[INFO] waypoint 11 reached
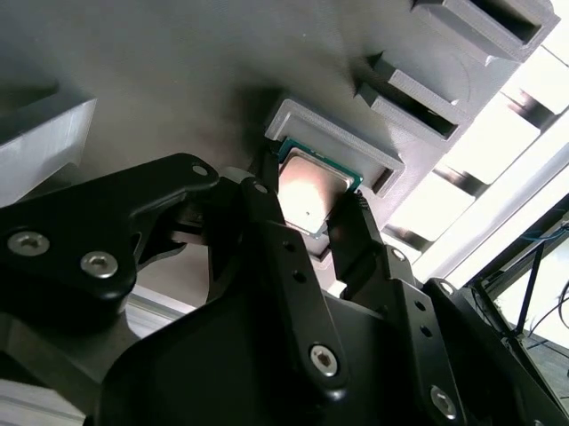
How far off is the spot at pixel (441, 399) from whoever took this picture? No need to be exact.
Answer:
around 3 in
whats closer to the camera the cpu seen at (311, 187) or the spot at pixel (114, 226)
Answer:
the spot at pixel (114, 226)
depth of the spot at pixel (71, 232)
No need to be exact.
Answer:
around 3 in
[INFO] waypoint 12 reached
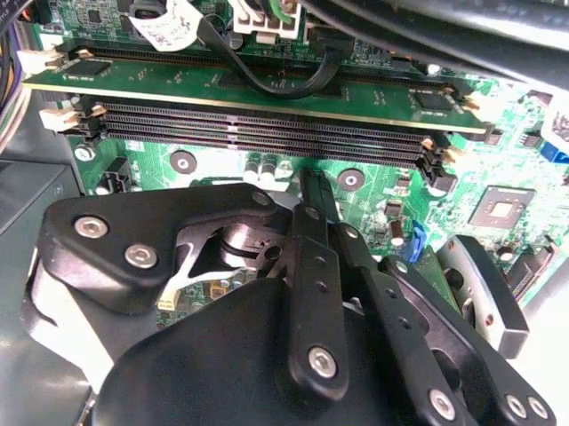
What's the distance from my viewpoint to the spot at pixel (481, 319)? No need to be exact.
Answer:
around 5 in
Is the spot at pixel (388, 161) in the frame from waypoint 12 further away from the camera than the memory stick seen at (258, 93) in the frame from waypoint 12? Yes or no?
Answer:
yes
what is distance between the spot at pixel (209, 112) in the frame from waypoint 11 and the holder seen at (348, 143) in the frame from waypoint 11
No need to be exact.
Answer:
around 2 in
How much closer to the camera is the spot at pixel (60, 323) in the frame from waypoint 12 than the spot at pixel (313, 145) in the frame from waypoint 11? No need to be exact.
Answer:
3 in
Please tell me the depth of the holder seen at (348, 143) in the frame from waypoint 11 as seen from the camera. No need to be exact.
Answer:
around 6 in
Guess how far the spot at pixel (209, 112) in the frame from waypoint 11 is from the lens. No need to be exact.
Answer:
around 6 in
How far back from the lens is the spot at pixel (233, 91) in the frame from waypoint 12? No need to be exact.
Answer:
around 4 in
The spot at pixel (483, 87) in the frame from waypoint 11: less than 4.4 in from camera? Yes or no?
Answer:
no
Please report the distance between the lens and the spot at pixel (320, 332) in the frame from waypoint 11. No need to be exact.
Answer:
around 3 in
